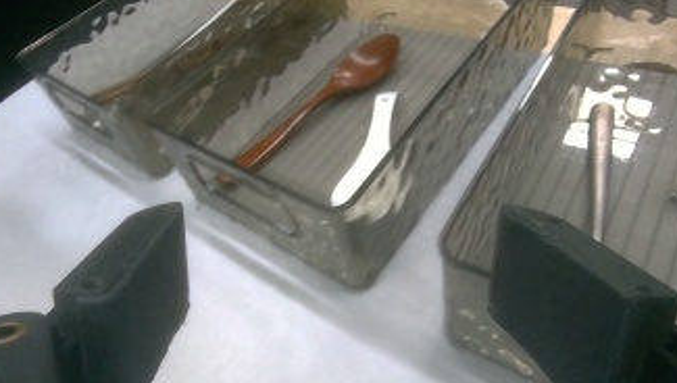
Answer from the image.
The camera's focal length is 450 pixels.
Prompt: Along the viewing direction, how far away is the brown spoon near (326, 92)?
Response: About 34.9cm from the camera.

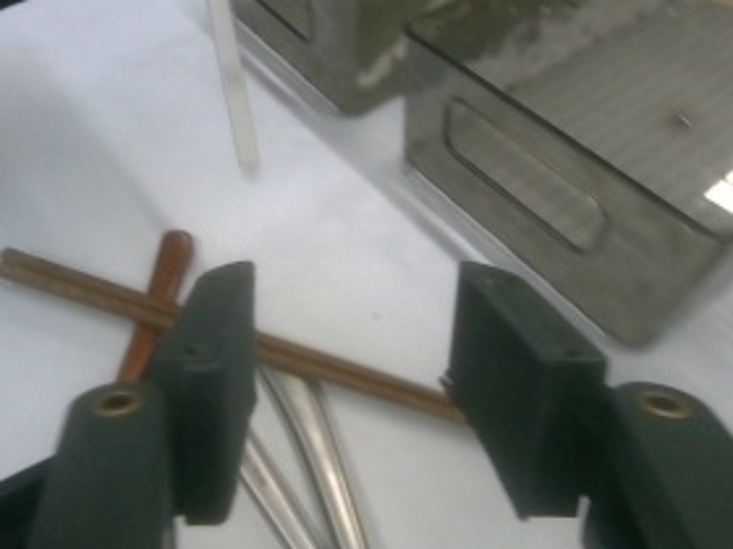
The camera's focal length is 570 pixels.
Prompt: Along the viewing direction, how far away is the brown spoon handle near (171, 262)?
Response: About 26.3cm from the camera.

